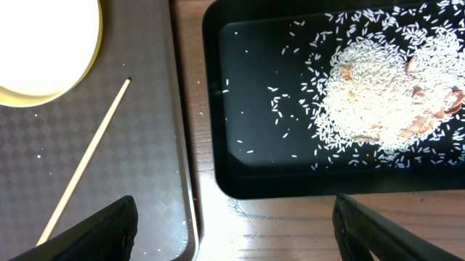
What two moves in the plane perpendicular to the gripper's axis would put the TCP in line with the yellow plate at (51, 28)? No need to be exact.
left 201 mm / up 66 mm
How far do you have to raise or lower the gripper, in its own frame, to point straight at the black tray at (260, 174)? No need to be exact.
down 83 mm
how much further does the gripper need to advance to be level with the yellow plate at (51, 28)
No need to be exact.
about 209 mm
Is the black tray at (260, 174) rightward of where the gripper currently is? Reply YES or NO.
YES
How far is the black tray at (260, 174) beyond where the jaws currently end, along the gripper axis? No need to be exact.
about 146 mm
